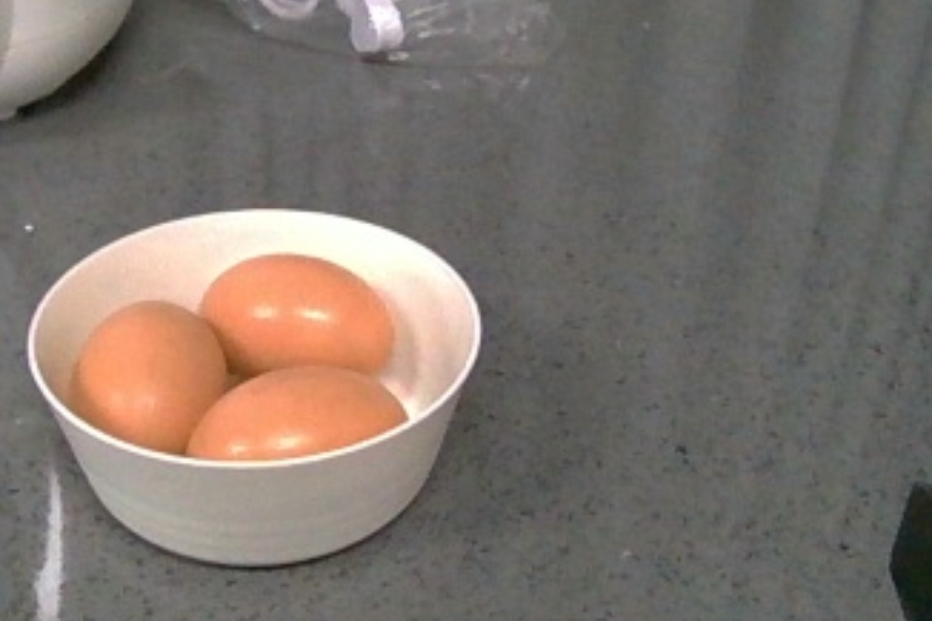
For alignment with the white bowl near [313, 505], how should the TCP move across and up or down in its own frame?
Left: 0.010 m, down: 0.117 m.
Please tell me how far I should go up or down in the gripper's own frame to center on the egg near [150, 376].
Down: 0.105 m.
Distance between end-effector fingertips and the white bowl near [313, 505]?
0.176 m.
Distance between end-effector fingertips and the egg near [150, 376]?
0.204 m.
